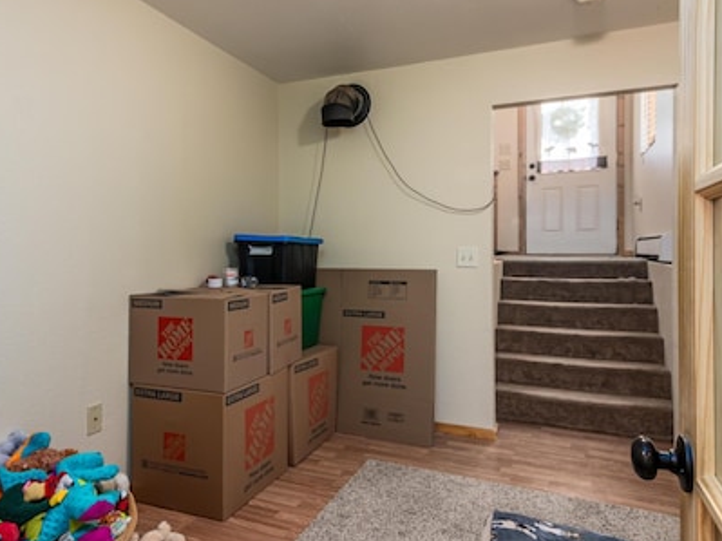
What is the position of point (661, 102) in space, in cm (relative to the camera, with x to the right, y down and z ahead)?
(228, -131, 405)

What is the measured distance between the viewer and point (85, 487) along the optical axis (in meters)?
1.57

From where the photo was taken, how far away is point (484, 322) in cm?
307

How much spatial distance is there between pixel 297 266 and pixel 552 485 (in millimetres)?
1641

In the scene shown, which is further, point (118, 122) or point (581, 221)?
point (581, 221)

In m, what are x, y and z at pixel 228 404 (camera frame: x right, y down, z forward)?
(-0.55, 0.54, 2.10)

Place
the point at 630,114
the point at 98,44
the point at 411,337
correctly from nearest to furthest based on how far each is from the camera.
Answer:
the point at 98,44
the point at 411,337
the point at 630,114

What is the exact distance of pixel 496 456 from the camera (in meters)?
2.89

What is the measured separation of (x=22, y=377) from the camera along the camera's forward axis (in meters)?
1.73

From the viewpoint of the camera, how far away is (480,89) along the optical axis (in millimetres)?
3005

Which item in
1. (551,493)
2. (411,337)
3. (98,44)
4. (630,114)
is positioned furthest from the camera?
(630,114)

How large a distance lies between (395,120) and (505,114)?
3.00 metres

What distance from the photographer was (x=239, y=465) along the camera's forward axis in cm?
219

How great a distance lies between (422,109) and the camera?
3120 millimetres

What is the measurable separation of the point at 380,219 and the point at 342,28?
1.19 meters

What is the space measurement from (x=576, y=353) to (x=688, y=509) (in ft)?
10.2

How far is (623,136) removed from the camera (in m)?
5.35

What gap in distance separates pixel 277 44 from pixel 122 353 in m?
1.82

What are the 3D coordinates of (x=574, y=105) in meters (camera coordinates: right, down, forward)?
(2.27, -1.79, 5.59)

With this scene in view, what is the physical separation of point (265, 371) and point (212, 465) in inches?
18.2

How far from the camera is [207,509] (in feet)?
6.94

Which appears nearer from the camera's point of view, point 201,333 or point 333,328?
point 201,333

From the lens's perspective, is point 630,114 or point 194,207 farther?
point 630,114
